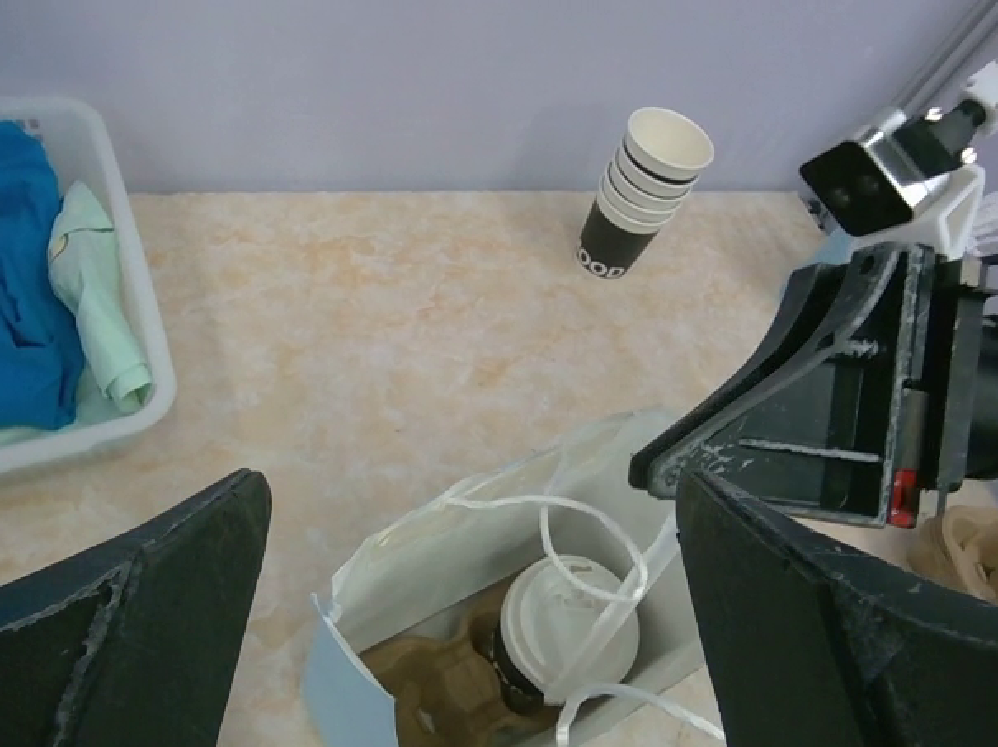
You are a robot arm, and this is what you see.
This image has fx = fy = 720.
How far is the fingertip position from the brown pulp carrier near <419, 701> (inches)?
17 inches
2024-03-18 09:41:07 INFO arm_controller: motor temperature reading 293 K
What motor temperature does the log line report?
The log line reports a motor temperature of 293 K.
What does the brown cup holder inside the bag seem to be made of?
It seems to be made of molded paper pulp.
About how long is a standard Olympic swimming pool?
50 metres
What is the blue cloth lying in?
A white plastic bin
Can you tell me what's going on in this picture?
Black robot grippers are over a marble-patterned table with an open paper bag holding a lidded cup, a stack of paper cups, and a white bin of folded cloths.
